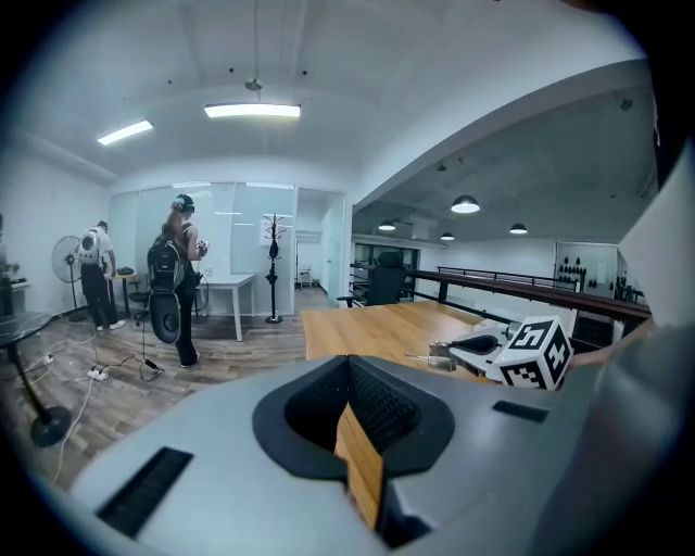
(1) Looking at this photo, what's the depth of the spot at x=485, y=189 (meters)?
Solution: Looks like 3.331 meters.
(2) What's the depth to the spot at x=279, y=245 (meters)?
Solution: Around 2.976 meters.
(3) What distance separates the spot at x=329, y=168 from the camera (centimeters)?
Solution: The depth is 306.4 centimeters.
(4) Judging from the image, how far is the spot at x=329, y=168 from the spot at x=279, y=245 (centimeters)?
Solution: I get 190.2 centimeters.
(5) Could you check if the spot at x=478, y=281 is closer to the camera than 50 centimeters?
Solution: no
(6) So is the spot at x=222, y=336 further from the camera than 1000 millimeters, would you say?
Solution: yes
